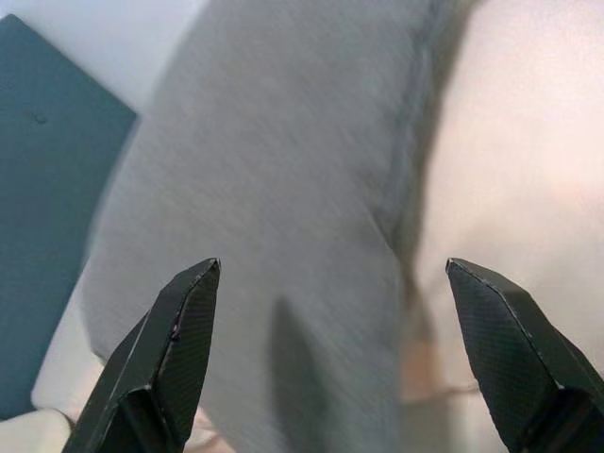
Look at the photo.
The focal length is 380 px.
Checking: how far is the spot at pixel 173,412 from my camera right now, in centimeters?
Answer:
The depth is 7.4 cm.
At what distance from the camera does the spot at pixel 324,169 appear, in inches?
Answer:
I'd estimate 6.7 in.
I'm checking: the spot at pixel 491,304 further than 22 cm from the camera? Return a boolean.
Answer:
False
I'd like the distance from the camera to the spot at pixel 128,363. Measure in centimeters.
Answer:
Roughly 7.2 cm.
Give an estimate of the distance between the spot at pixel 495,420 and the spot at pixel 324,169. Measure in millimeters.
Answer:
Roughly 113 mm.
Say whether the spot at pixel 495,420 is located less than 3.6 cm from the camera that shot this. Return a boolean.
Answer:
False
